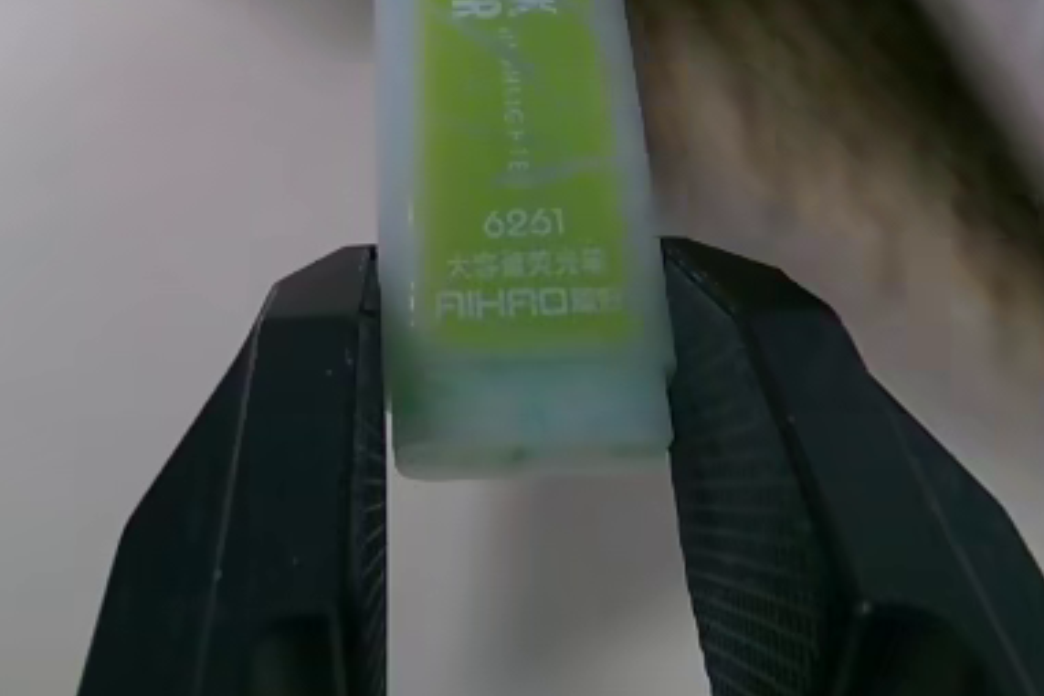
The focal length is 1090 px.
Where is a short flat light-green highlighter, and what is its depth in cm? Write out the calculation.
Position in the image: (500, 86)
Endpoints: (378, 68), (632, 58)
Size in the image = √((632 − 378)² + (68 − 58)²) = 254 px
Actual size ≈ 2.2 cm
Distance = focal length × actual size / size in the image = 1090 × 2.2 / 254 = 9.4 cm
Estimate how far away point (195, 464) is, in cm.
6.7
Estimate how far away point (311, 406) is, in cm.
6.9
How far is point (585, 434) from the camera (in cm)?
8.3
